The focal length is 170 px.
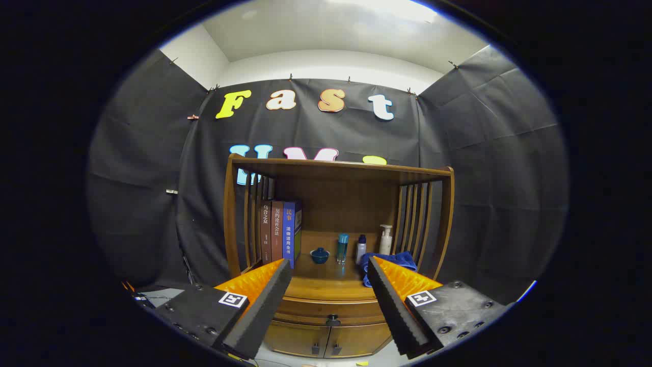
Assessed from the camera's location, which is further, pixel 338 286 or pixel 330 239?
pixel 330 239

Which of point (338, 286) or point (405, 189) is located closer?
point (338, 286)

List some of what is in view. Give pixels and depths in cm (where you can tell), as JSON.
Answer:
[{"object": "small white bottle", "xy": [360, 248], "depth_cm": 58.0}, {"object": "small blue lidded cup", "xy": [320, 255], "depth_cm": 56.4}, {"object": "pump bottle", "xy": [385, 239], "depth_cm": 60.0}, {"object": "dark round knob", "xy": [332, 321]}, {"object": "blue cloth", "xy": [406, 260], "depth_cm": 46.5}, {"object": "wooden cabinet", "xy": [336, 176]}]

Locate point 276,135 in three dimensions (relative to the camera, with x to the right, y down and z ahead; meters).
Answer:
(-0.380, -0.448, 1.100)

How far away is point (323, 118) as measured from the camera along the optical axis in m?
1.134

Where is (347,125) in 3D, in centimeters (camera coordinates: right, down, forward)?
(12.7, -54.2, 113.4)

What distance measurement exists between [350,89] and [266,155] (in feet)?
3.114

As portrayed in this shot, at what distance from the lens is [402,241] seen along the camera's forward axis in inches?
22.78

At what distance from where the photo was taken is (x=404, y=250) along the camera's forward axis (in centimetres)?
55.4

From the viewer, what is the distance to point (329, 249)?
26.80 inches

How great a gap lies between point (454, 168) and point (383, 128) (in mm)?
624

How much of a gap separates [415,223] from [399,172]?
0.864ft

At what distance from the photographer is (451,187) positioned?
359mm

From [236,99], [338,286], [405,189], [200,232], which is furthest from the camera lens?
[236,99]

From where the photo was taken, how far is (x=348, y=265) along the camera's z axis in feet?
1.889

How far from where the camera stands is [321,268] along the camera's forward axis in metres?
0.532

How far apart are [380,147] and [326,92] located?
0.706 meters

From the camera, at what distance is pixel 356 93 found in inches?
46.71
